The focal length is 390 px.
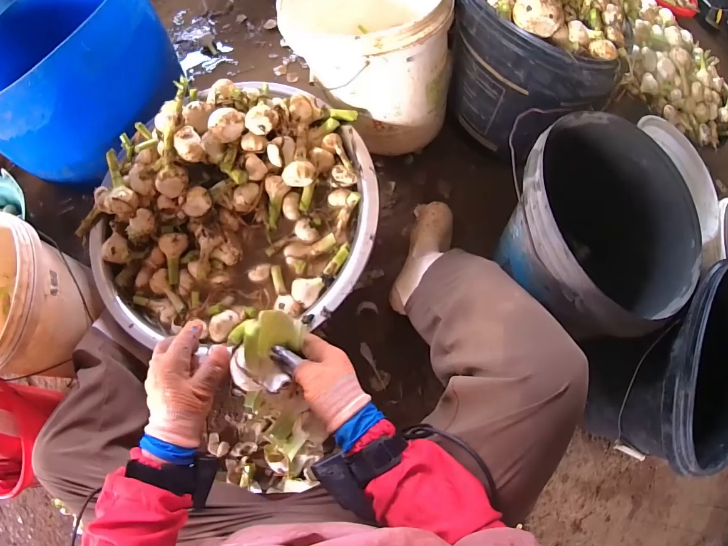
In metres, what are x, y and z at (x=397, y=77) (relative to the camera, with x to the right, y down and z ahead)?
(0.070, -0.322, 0.589)

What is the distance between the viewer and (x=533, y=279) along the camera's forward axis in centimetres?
51.5

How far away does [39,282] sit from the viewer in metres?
0.440

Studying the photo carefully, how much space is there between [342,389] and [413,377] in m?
0.355

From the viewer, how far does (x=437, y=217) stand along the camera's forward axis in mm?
753

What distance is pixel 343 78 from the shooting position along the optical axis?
593 mm

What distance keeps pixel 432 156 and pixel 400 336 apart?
0.403m

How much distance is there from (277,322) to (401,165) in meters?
0.565

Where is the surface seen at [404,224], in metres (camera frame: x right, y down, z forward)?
(0.088, -0.101, 0.815)

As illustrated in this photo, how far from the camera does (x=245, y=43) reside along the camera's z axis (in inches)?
38.72

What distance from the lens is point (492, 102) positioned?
0.679 meters

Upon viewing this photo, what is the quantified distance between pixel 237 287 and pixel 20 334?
0.377 metres

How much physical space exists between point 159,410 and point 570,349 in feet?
1.389

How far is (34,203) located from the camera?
863mm

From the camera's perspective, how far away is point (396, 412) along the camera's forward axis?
0.670 m

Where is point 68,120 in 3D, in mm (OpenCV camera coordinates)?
(-590, -307, 564)

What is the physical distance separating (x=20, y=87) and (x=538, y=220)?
883mm

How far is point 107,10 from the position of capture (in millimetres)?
486
